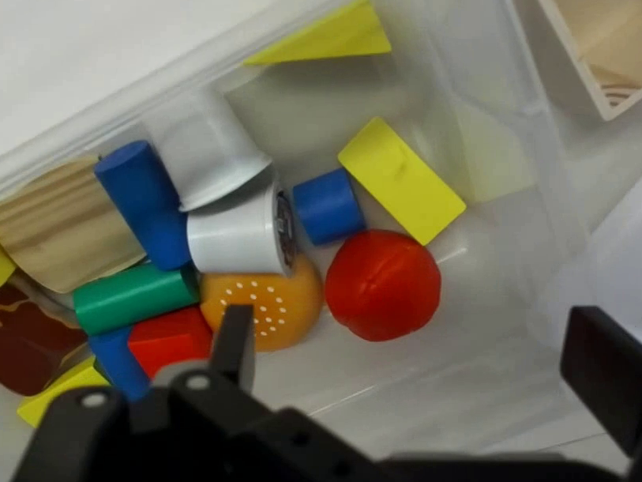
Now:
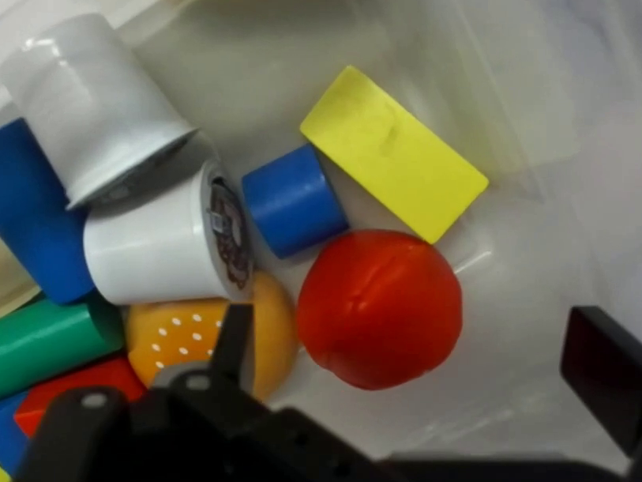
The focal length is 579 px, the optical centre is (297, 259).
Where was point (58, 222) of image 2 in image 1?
[169, 215]
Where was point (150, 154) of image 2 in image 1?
[244, 182]
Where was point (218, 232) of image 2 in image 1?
[281, 232]
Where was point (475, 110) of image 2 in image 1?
[462, 151]
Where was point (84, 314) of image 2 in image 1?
[177, 276]
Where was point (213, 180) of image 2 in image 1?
[278, 194]
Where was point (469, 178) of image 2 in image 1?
[452, 204]
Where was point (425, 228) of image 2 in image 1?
[419, 235]
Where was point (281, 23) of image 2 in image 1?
[331, 83]
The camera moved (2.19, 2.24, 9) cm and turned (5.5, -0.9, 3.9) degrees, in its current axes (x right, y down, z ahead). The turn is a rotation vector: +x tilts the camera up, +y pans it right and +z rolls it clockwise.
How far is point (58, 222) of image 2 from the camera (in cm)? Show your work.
Same point in image 1: (169, 215)
Lens distortion: small
Corrected for the turn = (169, 215) rotated by (-5.5, 0.9, -3.9) degrees = (178, 279)
Disparity in x = 178 - 58 = 120 px
Pixels from centre = 178 - 297 = -119 px
Depth = (focal length * move right - pixels from centre * move ahead) / disparity = (579 * 2.19 - (-119) * 9) / 120 = (1268.01 - (-1071)) / 120 = 2339.01 / 120 = 19.5 cm
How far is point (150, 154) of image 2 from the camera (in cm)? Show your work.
Same point in image 1: (244, 182)
Lens distortion: small
Corrected for the turn = (244, 182) rotated by (-5.5, 0.9, -3.9) degrees = (250, 241)
Disparity in x = 250 - 150 = 100 px
Pixels from centre = 250 - 297 = -47 px
Depth = (focal length * move right - pixels from centre * move ahead) / disparity = (579 * 2.19 - (-47) * 9) / 100 = (1268.01 - (-423)) / 100 = 1691.01 / 100 = 16.9 cm
